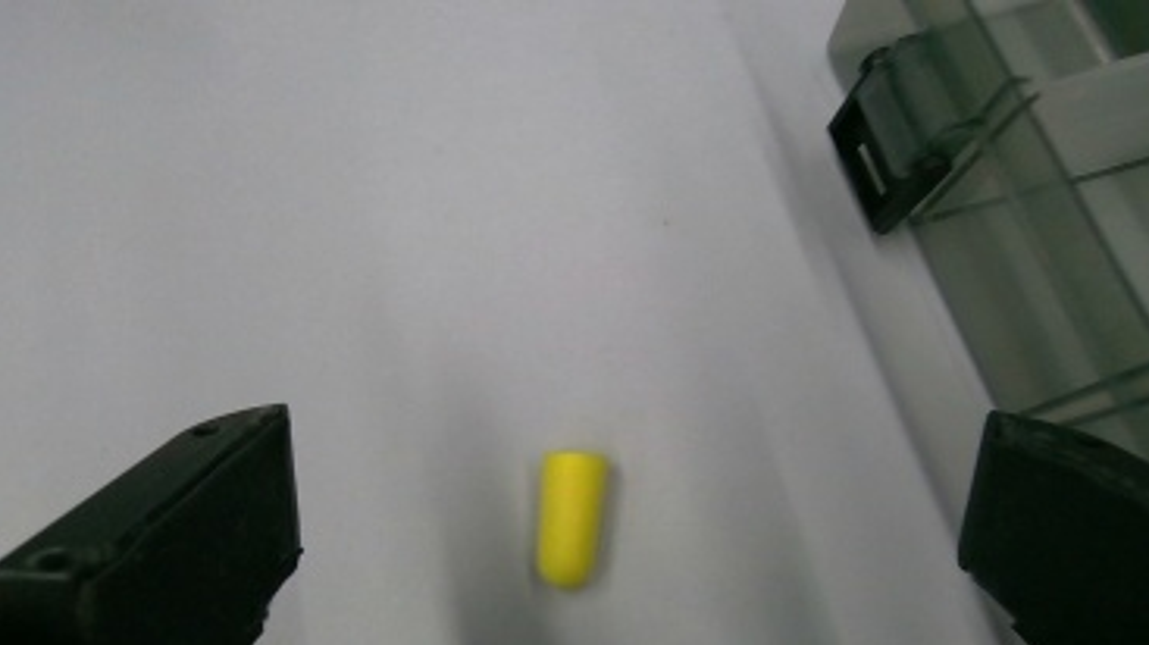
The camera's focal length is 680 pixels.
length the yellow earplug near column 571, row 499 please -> 24 mm or so.
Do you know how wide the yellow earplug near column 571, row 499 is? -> I'd put it at 11 mm.
